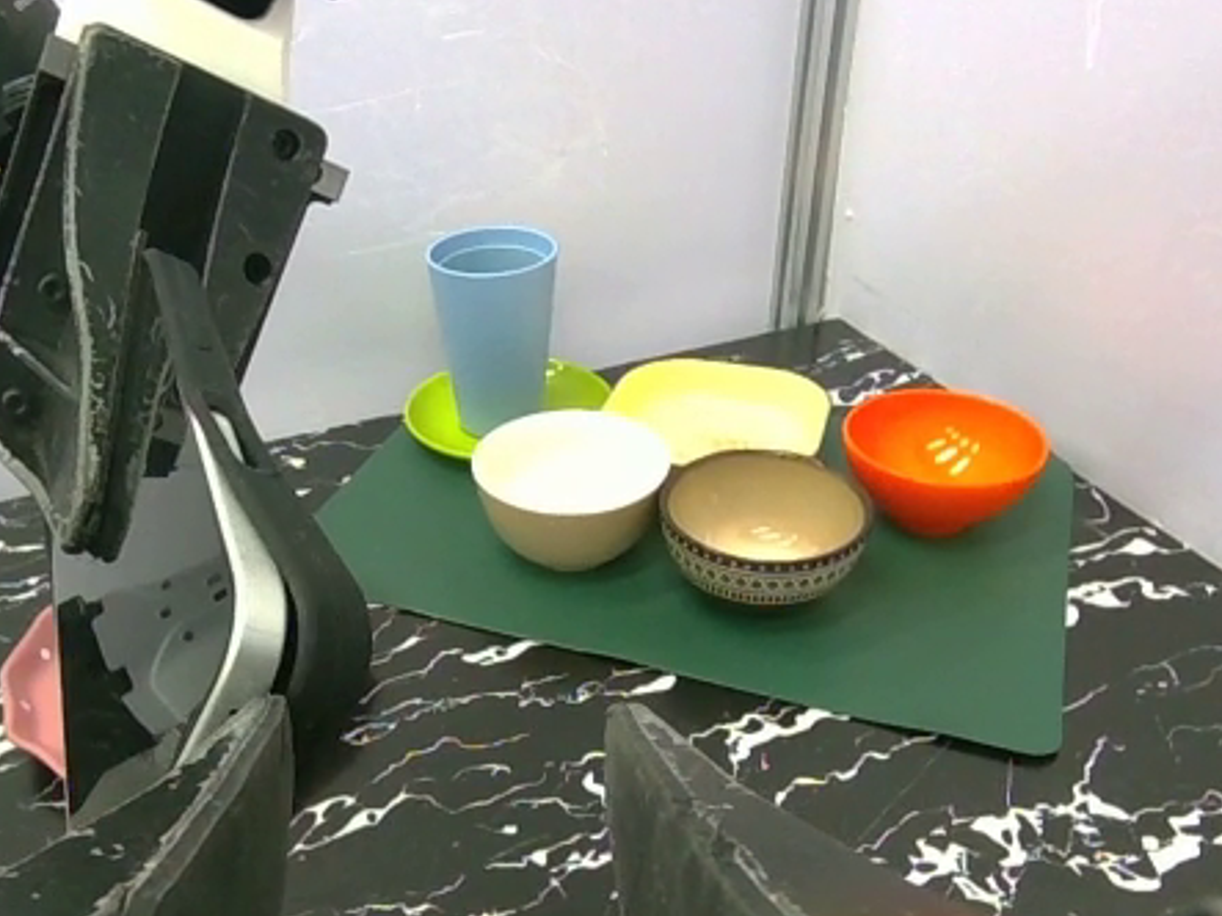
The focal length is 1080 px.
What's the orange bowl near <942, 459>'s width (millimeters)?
107 mm.
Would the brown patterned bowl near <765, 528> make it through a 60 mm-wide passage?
No.
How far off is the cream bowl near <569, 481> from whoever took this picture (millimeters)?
666 mm.
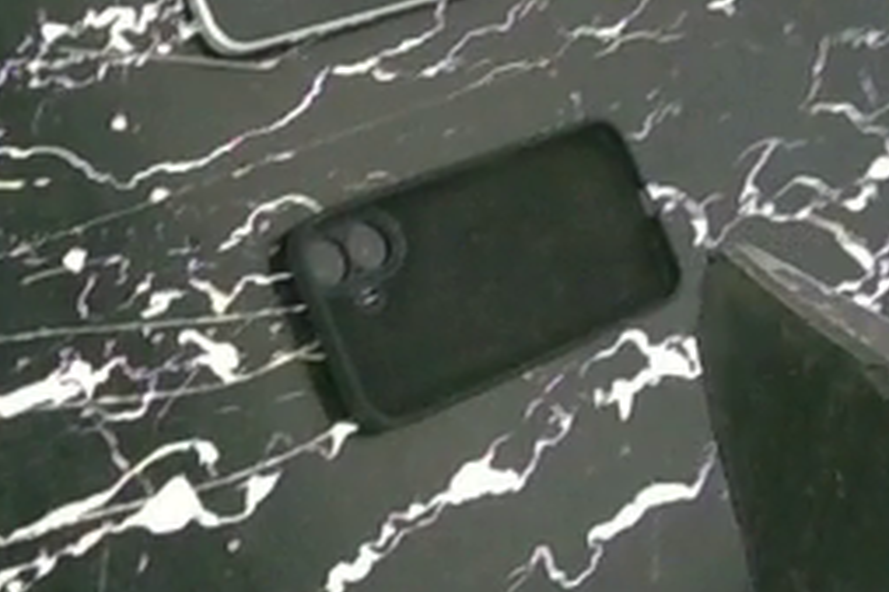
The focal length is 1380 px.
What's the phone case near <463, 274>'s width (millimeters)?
73 mm.
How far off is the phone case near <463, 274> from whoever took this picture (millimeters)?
481 mm.
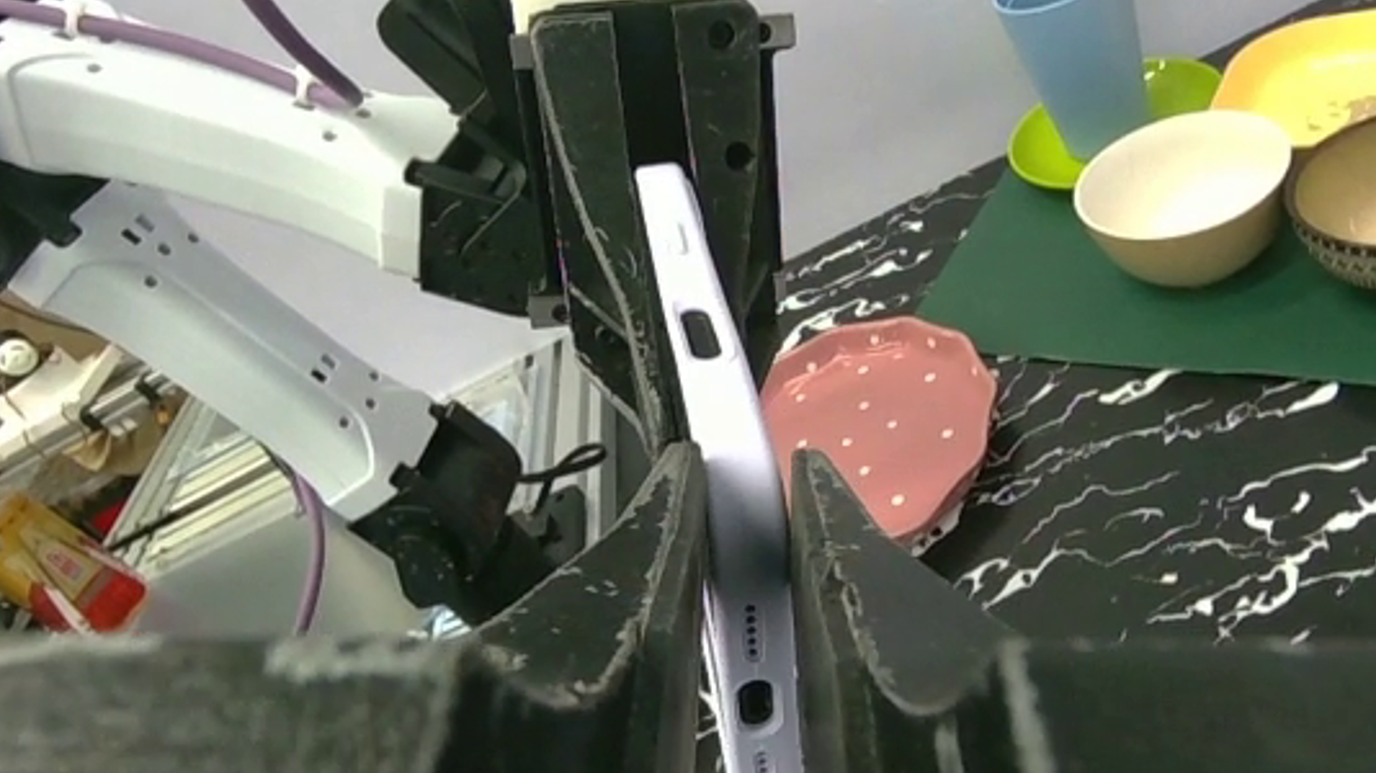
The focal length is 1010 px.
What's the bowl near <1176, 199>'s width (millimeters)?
110 mm.
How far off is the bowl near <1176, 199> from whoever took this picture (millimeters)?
592 mm.
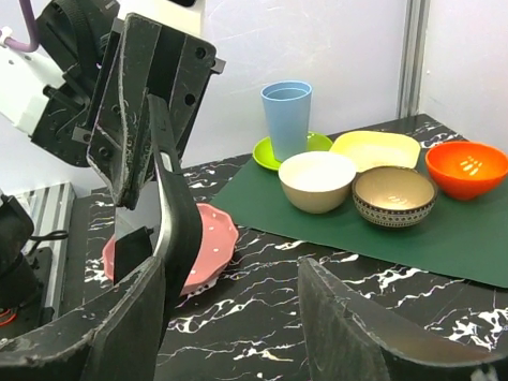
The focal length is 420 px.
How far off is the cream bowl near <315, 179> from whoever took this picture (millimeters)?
669 mm.
